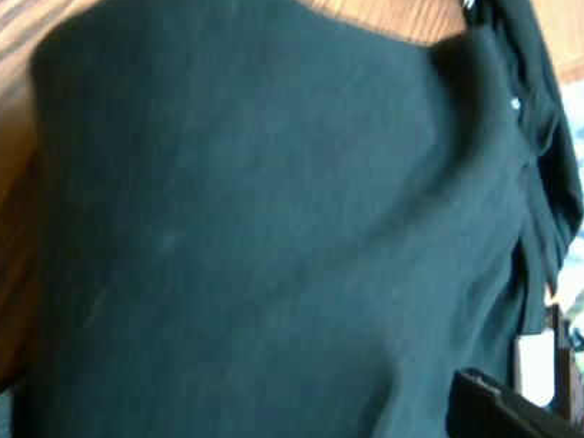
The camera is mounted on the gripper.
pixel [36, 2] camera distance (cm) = 10.8
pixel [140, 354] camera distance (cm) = 8.4
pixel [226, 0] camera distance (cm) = 9.3
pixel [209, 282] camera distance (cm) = 9.1
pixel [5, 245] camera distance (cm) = 9.6
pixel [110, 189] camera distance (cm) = 8.6
